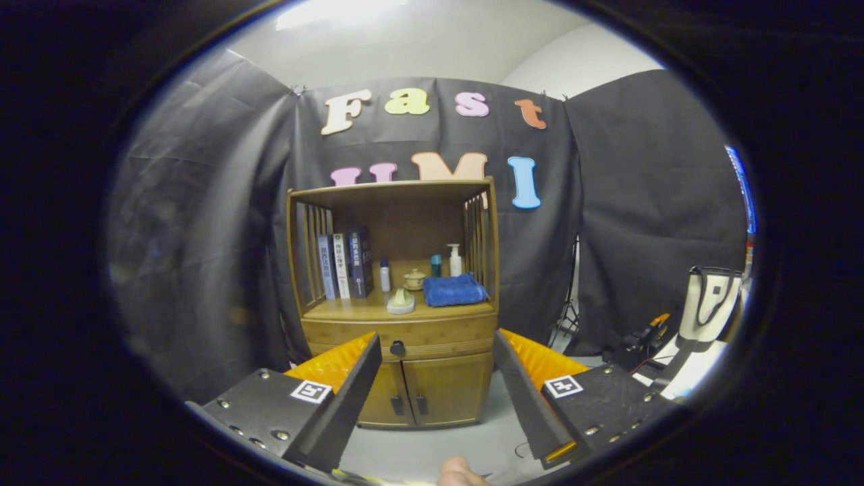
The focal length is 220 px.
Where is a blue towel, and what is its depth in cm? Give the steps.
Pixel: (451, 291)
Opposite edges: (424, 293), (482, 287)
Size in the image = √((482 - 424)² + (293 - 287)²) = 58 px
Physical size ≈ 18.3 cm
Depth = focal length × physical size / size in the image = 220 × 18.3 / 58 = 69.4 cm
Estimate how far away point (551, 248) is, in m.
1.105
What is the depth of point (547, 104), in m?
1.010
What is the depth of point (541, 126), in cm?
102.5
